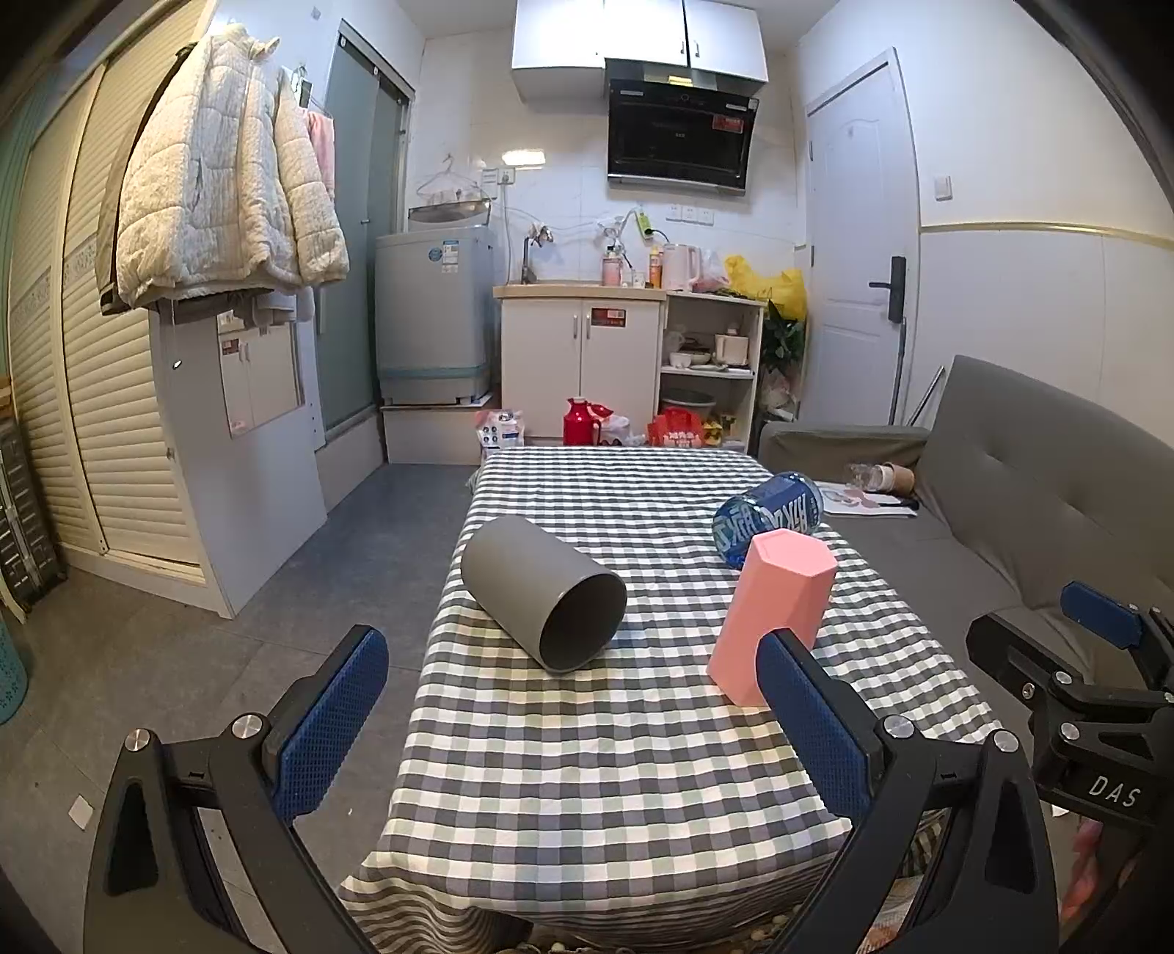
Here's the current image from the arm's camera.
Question: how wide would u say the grey cup at <544, 591> is
Answer in inches.
Answer: 2.6in

Question: The length of the grey cup at <544, 591> is what? Answer in inches.
Answer: 4.6in

Question: which is nearer, the grey cup at <544, 591> or the table at <624, 793>
Answer: the table

